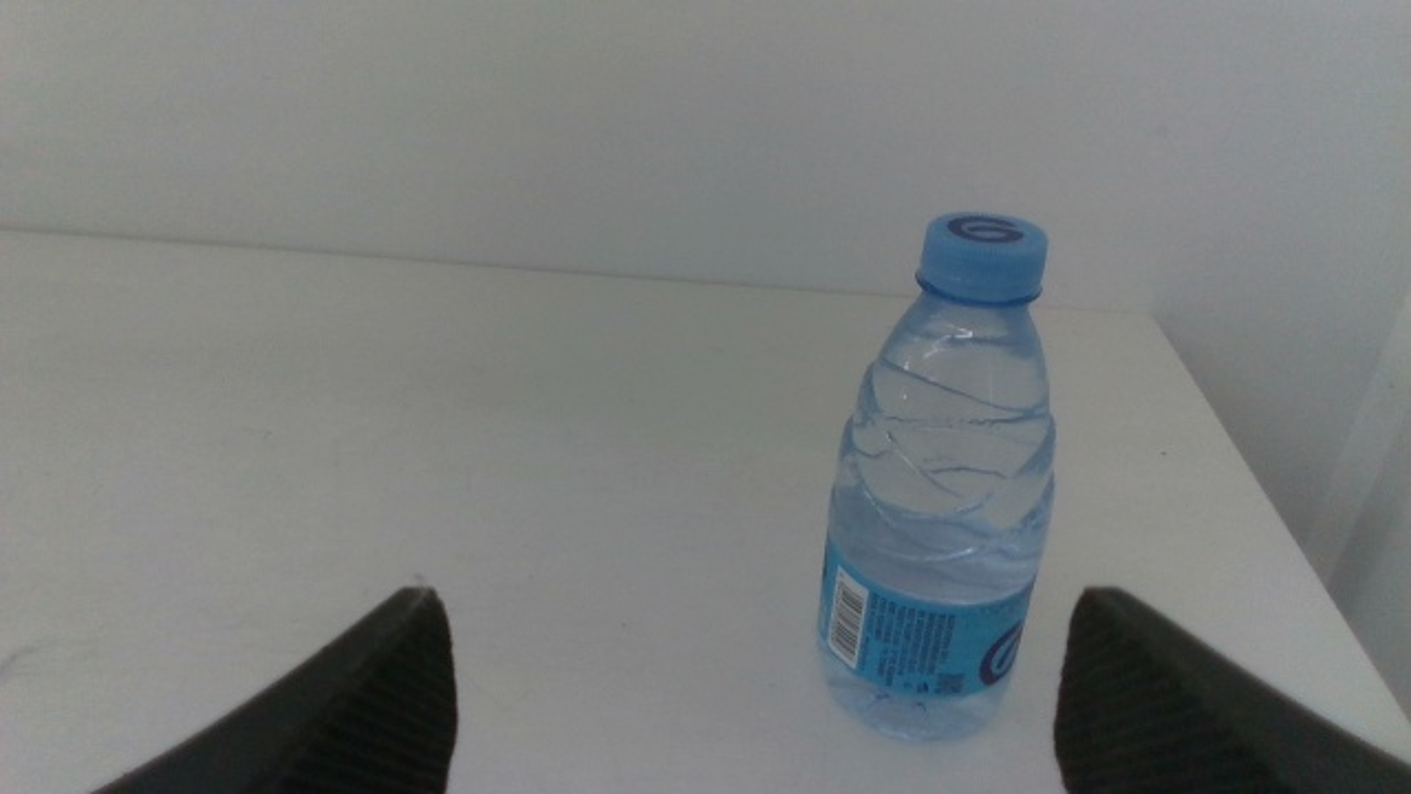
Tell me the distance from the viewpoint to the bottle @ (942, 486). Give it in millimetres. 266 mm
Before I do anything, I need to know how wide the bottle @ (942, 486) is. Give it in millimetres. 60 mm
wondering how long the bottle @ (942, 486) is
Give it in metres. 0.158 m
